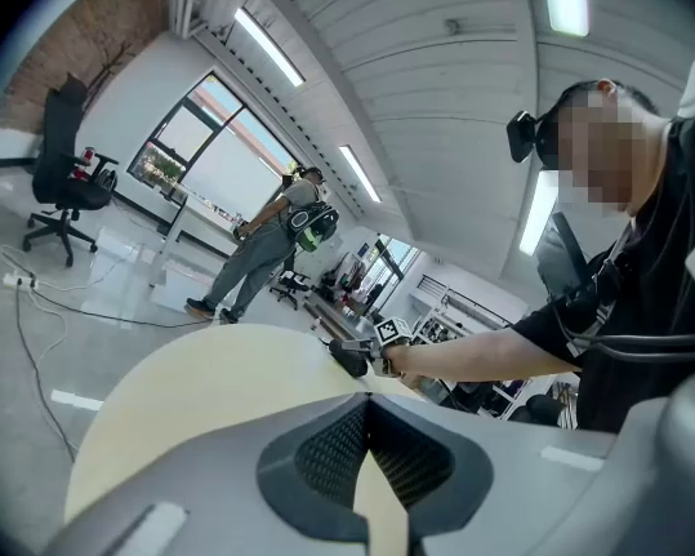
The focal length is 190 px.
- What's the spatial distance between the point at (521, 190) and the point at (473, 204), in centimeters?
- 89 cm
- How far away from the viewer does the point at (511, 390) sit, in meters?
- 2.15 m
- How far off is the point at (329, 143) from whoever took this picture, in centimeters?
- 336 cm
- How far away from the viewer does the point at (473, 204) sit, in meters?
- 2.30 m
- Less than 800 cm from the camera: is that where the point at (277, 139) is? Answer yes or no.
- yes
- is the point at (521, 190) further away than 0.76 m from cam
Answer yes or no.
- yes
